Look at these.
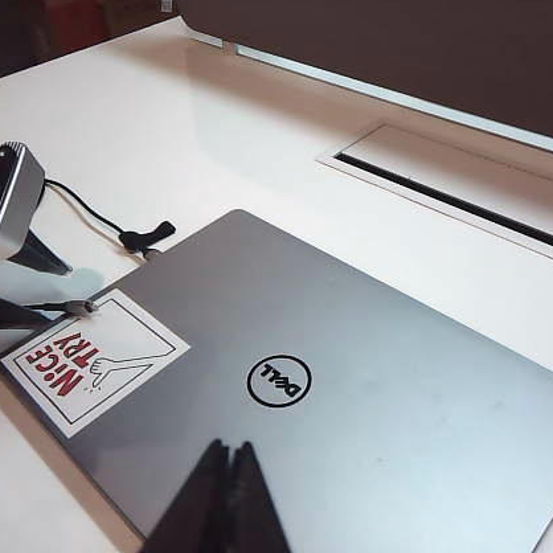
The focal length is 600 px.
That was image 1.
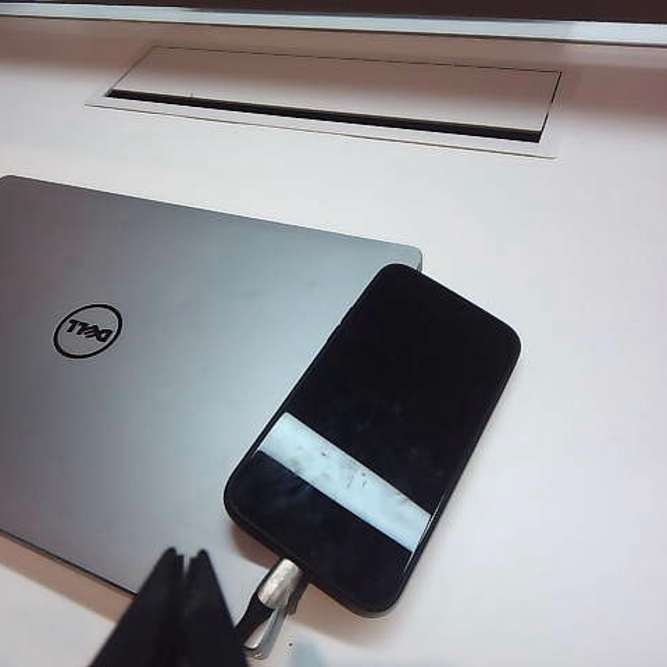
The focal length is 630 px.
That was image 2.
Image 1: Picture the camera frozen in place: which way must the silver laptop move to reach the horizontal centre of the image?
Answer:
left
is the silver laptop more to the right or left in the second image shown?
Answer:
left
